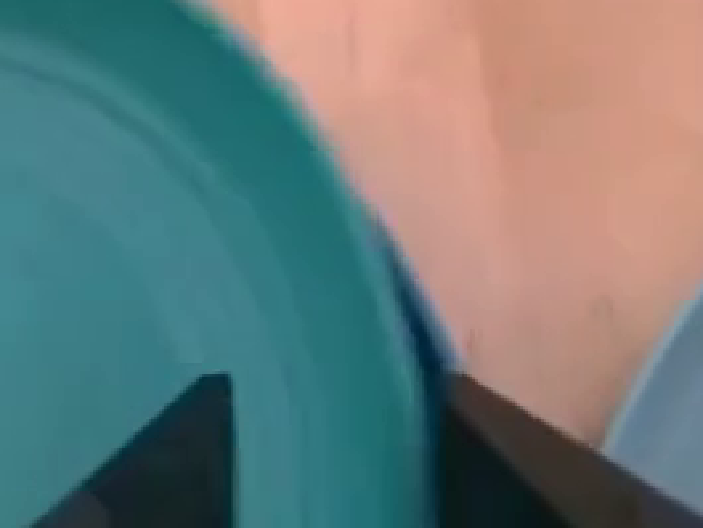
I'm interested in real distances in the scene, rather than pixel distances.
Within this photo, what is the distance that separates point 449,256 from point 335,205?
0.04 m

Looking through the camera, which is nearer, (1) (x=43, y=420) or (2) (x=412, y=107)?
(1) (x=43, y=420)

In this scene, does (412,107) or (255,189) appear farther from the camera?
(412,107)

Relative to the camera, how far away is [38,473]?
0.488ft

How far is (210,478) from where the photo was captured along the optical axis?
7.9 cm

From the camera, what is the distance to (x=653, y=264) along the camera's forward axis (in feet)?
0.53

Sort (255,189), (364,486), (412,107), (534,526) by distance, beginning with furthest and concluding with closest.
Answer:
(412,107), (255,189), (364,486), (534,526)

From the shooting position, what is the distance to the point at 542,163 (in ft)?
0.57

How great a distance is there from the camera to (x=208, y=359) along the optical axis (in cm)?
14.7

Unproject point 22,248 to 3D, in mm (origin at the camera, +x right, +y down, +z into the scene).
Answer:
(-66, -3, 165)

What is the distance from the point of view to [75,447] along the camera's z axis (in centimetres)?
14.9

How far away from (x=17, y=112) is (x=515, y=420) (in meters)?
0.13

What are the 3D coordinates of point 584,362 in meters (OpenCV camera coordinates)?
(0.040, 0.017, 0.155)

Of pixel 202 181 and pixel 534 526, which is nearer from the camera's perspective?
pixel 534 526

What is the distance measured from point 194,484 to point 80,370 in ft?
0.29

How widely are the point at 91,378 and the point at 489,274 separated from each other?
76 mm

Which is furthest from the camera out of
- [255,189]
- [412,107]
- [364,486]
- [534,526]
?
[412,107]

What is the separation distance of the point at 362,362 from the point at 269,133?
45 millimetres

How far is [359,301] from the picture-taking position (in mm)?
134

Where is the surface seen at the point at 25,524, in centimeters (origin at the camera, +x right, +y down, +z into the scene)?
(-5.8, 4.6, 14.5)

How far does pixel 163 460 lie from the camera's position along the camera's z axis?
0.257 ft

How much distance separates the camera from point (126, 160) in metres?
0.17

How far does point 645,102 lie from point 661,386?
60mm
